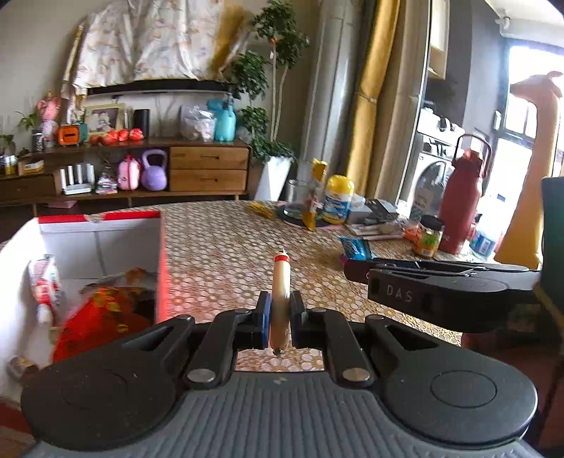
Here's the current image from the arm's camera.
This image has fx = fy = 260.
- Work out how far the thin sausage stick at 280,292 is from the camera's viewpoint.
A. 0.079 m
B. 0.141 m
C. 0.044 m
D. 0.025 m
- B
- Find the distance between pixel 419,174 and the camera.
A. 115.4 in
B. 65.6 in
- B
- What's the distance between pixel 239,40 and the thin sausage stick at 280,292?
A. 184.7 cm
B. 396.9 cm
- A
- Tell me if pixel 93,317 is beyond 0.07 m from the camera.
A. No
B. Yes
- B
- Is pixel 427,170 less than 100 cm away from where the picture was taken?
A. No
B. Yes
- A
